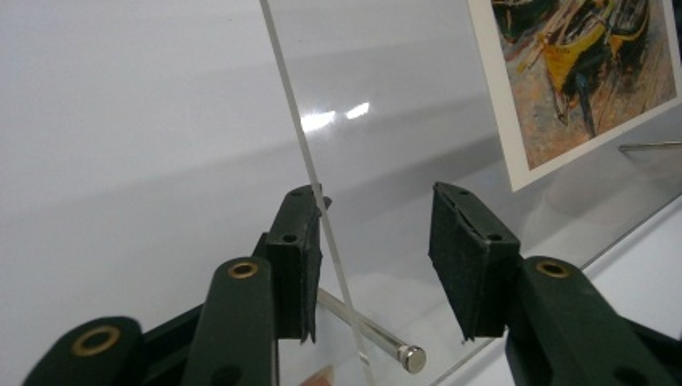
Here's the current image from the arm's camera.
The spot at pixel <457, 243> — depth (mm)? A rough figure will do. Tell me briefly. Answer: It's 86 millimeters away.
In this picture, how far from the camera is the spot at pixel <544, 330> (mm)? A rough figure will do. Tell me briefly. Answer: I'd say 59 millimeters.
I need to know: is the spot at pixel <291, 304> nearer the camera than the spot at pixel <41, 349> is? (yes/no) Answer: Yes
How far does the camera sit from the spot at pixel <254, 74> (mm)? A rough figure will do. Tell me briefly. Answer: The camera is 274 millimeters from the spot at pixel <254, 74>.
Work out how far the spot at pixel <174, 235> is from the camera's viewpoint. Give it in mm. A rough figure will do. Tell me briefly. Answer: Around 170 millimeters.
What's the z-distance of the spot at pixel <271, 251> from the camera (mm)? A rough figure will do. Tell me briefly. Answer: The depth is 74 millimeters.
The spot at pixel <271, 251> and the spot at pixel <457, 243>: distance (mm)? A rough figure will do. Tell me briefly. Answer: Best guess: 45 millimeters.
